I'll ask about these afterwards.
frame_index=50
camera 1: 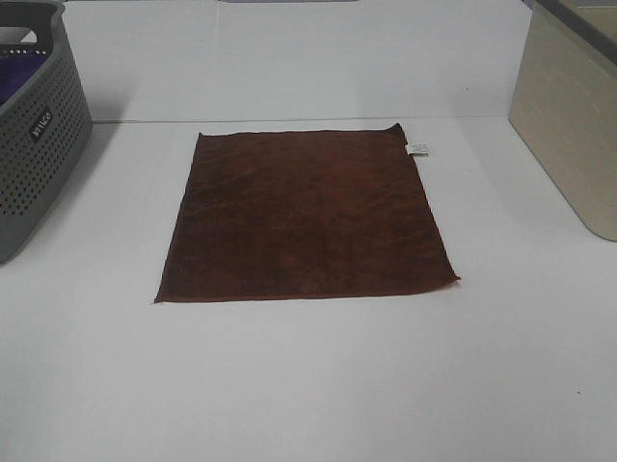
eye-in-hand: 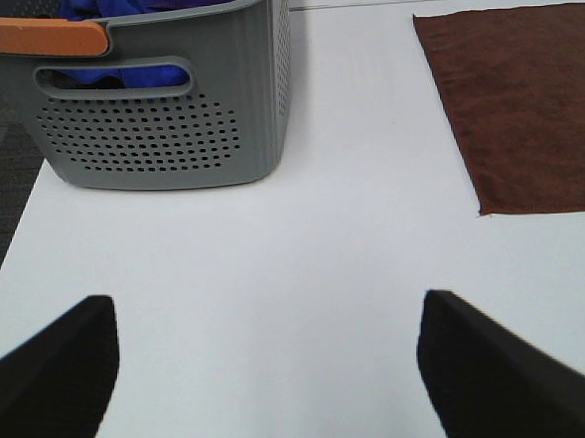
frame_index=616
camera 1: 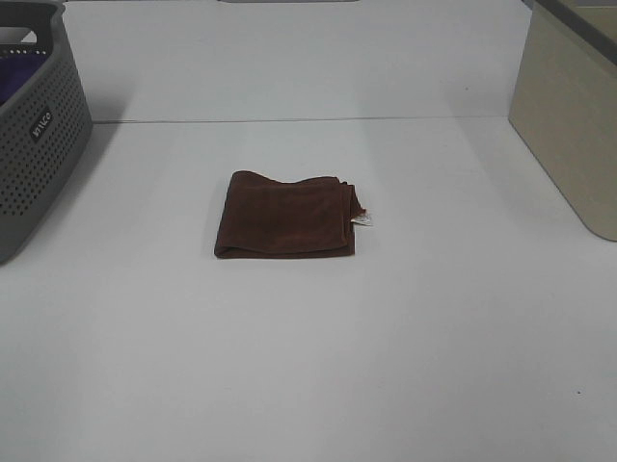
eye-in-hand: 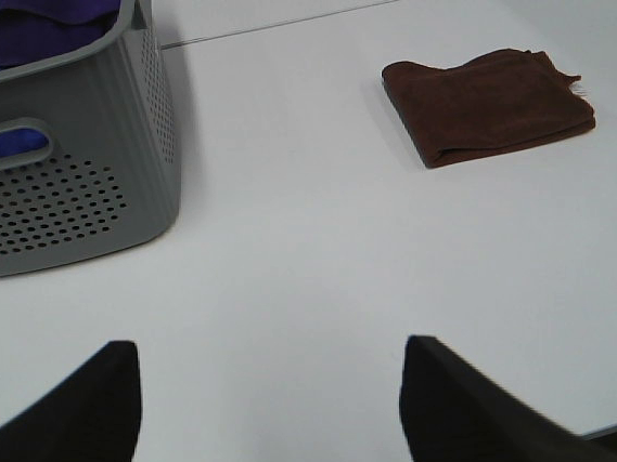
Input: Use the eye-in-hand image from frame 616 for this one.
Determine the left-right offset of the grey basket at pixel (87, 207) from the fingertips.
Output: left: 13.6cm
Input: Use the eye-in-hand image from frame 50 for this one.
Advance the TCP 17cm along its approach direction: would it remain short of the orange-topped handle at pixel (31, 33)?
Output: yes
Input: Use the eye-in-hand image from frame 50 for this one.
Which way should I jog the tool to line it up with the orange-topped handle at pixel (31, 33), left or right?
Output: left
